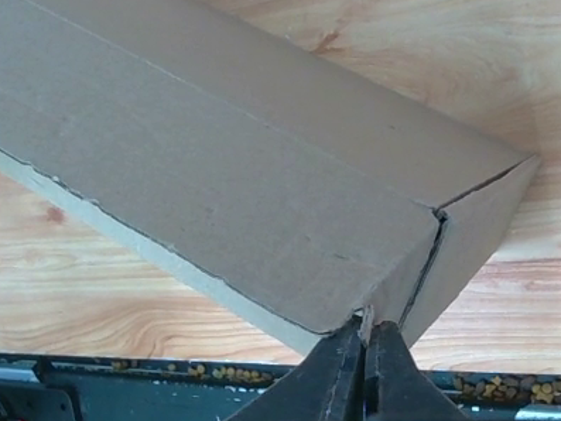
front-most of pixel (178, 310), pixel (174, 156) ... pixel (174, 156)
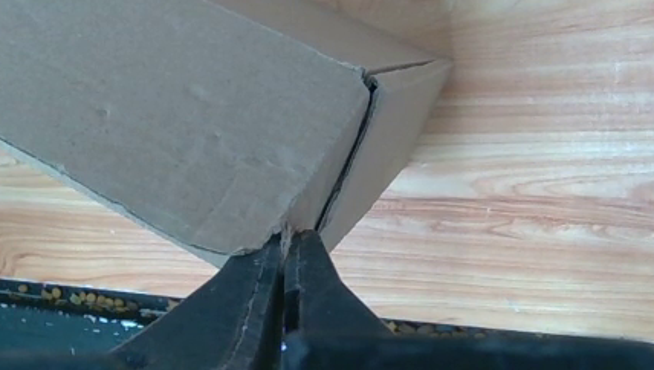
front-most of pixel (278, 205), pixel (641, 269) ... pixel (278, 205)
